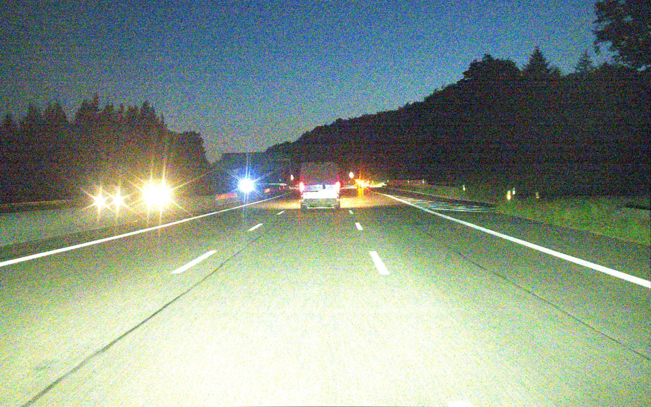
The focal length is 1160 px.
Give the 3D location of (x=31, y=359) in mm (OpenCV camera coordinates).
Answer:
(-2576, 1403, 10241)

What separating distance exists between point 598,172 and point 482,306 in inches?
2495

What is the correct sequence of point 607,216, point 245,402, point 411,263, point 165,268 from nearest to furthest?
1. point 245,402
2. point 165,268
3. point 411,263
4. point 607,216

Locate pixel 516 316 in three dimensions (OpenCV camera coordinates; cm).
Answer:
(229, 138, 1382)

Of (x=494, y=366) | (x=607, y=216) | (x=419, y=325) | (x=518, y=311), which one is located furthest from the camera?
(x=607, y=216)

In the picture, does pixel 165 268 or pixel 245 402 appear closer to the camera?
pixel 245 402

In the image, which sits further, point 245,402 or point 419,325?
point 419,325

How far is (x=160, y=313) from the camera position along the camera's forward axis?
45.8 ft

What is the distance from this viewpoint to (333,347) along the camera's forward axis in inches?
440

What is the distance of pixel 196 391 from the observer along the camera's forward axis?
871 centimetres

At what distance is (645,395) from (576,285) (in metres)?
9.20

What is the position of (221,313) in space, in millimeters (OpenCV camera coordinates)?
(-1222, 1359, 13990)

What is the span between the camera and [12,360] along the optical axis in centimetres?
1023

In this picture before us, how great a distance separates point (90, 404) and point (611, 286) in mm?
11384

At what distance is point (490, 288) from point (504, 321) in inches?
161

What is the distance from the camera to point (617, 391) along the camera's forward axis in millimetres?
8970

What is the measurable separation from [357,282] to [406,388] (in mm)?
9450

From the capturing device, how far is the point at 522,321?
1341 cm

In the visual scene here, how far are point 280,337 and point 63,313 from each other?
3.41m

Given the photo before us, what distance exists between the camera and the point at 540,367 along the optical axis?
10044mm

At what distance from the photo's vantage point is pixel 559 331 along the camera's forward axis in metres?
12.4

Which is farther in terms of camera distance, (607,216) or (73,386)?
(607,216)

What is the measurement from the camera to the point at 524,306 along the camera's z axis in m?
14.9
